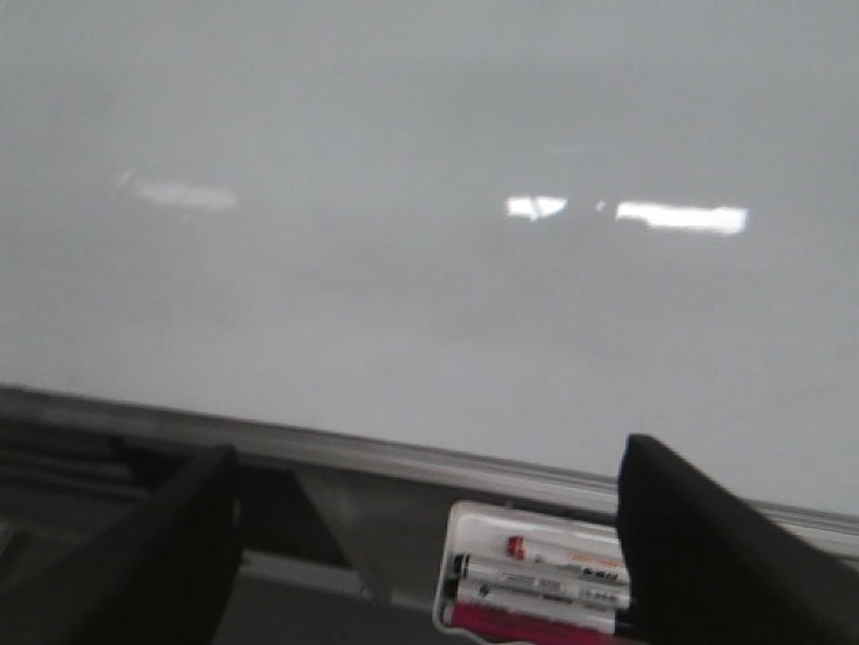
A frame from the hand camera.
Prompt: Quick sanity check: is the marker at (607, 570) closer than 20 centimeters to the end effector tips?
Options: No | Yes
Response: No

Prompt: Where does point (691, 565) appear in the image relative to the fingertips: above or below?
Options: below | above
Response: below

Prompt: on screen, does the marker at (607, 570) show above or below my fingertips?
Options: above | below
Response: below

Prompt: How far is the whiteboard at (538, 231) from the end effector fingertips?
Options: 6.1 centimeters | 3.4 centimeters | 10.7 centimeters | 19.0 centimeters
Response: 19.0 centimeters

